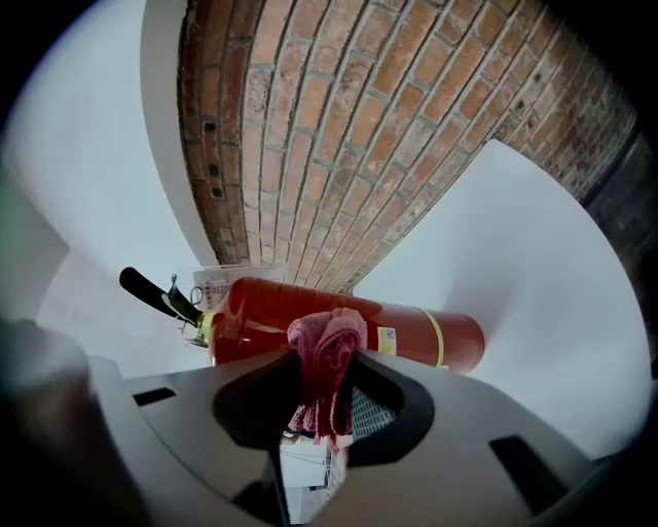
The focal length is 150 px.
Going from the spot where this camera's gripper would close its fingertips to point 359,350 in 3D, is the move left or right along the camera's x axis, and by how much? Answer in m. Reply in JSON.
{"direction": "right", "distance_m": 0.028}

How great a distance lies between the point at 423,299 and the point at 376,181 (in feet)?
1.083

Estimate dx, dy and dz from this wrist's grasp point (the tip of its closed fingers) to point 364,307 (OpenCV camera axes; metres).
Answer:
(0.052, -0.014, 0.063)

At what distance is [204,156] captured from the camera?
299mm

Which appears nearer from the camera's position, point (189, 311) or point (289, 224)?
point (189, 311)

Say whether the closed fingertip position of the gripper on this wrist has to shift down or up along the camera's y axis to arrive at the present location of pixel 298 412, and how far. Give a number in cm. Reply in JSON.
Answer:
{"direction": "down", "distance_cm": 3.9}

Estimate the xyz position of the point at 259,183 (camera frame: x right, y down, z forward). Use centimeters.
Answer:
(-18.0, -24.6, 38.1)

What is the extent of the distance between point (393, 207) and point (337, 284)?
19.59 inches

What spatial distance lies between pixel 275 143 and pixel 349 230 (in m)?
0.330

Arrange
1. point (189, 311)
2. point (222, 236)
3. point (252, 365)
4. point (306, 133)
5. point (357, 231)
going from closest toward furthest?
point (252, 365) < point (189, 311) < point (306, 133) < point (357, 231) < point (222, 236)

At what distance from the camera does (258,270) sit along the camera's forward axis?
199 millimetres

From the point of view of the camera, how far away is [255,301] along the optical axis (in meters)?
0.140

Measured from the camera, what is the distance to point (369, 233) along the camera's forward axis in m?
0.505

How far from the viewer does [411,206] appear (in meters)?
0.399

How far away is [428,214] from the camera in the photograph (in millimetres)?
402

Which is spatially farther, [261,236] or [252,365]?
[261,236]

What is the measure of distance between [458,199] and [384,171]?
0.665 ft

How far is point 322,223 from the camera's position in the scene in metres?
0.493

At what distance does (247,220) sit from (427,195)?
57.1cm

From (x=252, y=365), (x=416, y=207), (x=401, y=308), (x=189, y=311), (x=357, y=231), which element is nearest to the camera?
(x=252, y=365)

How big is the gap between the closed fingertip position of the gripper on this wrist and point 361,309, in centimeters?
7.6

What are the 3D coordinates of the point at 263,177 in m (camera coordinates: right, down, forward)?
(-0.164, -0.255, 0.366)

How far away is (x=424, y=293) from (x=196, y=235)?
71.6 centimetres

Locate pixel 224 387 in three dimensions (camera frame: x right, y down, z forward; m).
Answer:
(-0.037, 0.042, 0.043)

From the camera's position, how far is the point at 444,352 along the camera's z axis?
160 mm

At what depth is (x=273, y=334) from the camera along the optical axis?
0.131 metres

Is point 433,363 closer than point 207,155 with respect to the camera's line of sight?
Yes
